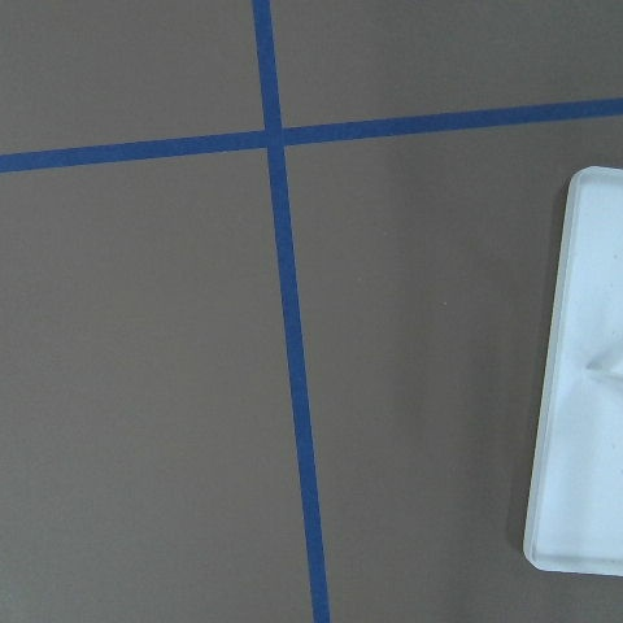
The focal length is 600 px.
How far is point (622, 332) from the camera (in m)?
0.361
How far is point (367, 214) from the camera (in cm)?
35.4
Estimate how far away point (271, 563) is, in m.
0.364
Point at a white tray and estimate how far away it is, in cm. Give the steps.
Pixel: (592, 487)
Endpoints: (589, 168), (589, 573)
Apparent size = 573 − 168 = 405 px
True size ≈ 24.4 cm
Distance from the camera = focal length × true size ÷ apparent size = 600 × 24.4 ÷ 405 = 36.1 cm
